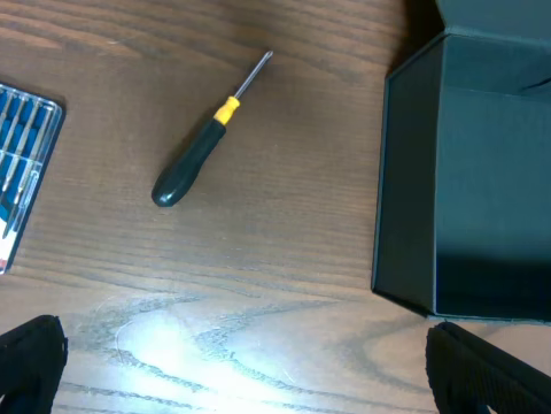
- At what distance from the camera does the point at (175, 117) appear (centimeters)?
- 29 cm from the camera.
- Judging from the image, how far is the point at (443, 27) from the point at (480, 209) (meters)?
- Estimated: 0.16 m.
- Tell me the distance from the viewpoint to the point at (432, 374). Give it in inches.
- Close to 4 in.
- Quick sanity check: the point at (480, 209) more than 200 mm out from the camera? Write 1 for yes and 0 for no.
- 1
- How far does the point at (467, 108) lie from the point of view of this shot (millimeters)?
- 334 mm, roughly.
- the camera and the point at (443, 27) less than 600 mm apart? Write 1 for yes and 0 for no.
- 1
